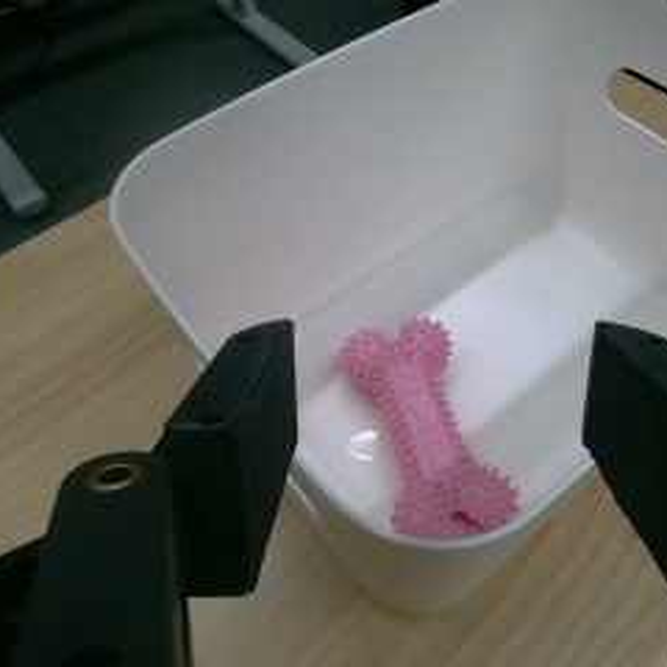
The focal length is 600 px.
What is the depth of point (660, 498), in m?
0.080
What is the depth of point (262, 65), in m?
1.571
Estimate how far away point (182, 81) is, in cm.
152.8
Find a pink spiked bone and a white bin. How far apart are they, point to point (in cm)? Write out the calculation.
Pink spiked bone: at (459, 490), depth ~ 26.6 cm
White bin: at (429, 182), depth ~ 34.8 cm
Gap across the image ~ 15.7 cm
Depth gap = 34.8 - 26.6 = 8.2 cm
Straight-line distance = sqrt(gap across the image**2 + depth gap**2) = sqrt(15.7**2 + 8.2**2) = 17.7 cm
